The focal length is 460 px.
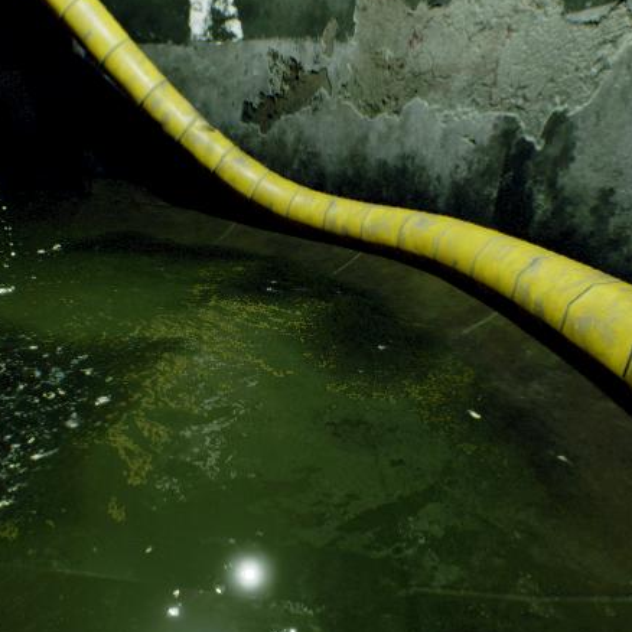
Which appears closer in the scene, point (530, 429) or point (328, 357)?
point (530, 429)

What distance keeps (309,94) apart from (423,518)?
14.2 feet

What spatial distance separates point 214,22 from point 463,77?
2856 millimetres

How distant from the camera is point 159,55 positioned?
202 inches

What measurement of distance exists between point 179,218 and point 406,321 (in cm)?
324

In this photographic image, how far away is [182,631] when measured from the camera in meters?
1.43

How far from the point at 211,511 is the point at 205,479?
0.19 metres

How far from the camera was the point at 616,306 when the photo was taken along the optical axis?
2.21 metres

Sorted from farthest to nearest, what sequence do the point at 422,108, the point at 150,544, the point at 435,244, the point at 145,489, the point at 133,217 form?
the point at 133,217, the point at 422,108, the point at 435,244, the point at 145,489, the point at 150,544

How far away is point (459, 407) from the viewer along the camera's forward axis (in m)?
2.48

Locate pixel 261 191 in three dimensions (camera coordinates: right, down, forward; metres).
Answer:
(-0.58, -1.31, 4.77)

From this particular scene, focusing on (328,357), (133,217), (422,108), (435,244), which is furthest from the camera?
(133,217)

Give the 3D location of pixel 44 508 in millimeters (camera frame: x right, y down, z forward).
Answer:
(-1083, 763, 1786)

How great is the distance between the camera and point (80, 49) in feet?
16.9

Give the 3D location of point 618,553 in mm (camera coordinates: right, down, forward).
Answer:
(1016, 802, 1646)

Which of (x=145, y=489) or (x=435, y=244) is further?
(x=435, y=244)

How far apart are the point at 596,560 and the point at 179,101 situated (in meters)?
4.81

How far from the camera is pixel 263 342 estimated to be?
3368 millimetres

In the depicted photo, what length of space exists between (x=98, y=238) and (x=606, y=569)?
5.13 metres

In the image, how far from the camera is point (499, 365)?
2.77 meters

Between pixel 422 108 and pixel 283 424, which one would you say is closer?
pixel 283 424

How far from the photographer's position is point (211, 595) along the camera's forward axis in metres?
1.54

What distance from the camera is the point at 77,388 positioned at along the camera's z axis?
2.58 meters
